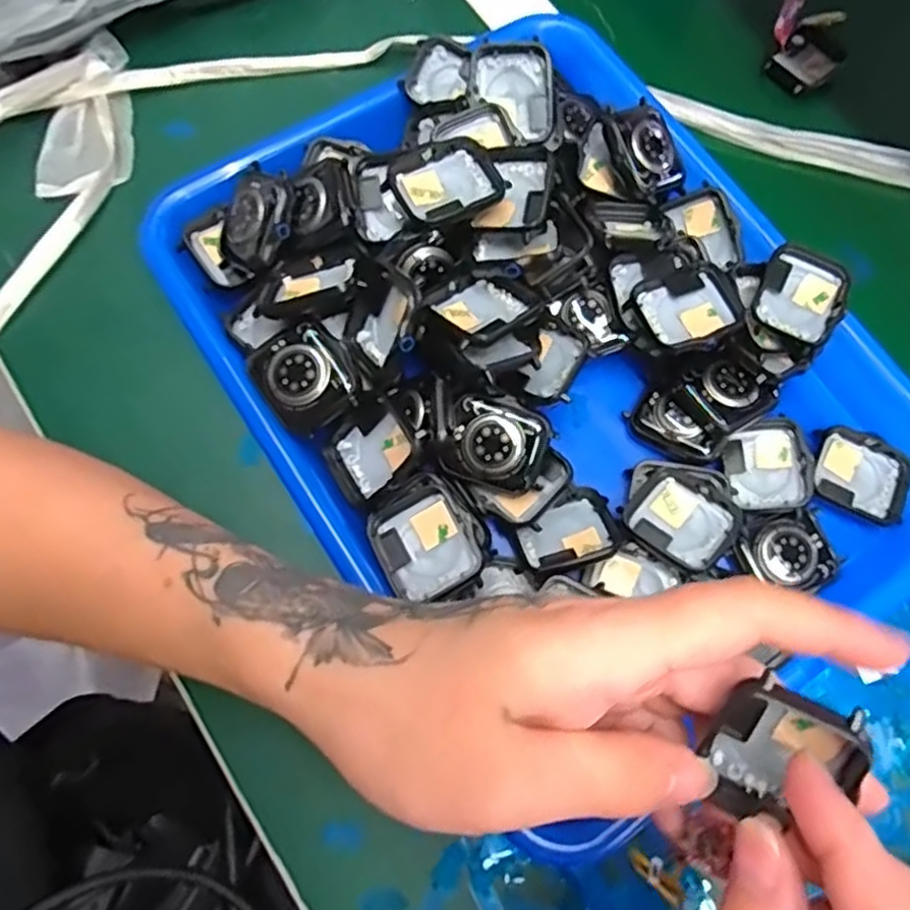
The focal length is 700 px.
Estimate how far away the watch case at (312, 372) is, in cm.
28.6
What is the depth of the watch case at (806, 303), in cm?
31.2
